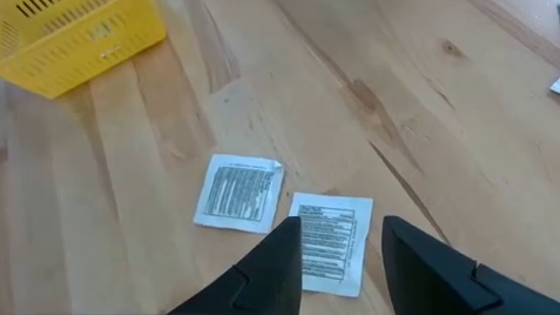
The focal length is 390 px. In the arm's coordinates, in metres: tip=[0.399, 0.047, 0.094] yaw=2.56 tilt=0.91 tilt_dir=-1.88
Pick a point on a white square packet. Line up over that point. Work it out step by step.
White square packet: pixel (330, 244)
Going straight down, the gripper lands at: (401, 302)
Offset right in the image ~ -0.036 m
Offset up in the image ~ 0.033 m
Image right, in the arm's axes = (cos(yaw), sin(yaw)) = (cos(2.56), sin(2.56)) = (-0.836, 0.549)
Image up, in the arm's axes = (-sin(yaw), cos(yaw)) = (-0.549, -0.836)
Move = offset right * image right + offset up * image up = -0.036 * (-0.836, 0.549) + 0.033 * (-0.549, -0.836) = (0.012, -0.047) m
Target = tip + move = (0.399, 0.047) + (0.012, -0.047) = (0.411, 0.000) m
Length of the move = sqrt(0.012**2 + (-0.047)**2) = 0.049 m
Already lined up (within 0.02 m)? 0.049 >= 0.02, so no
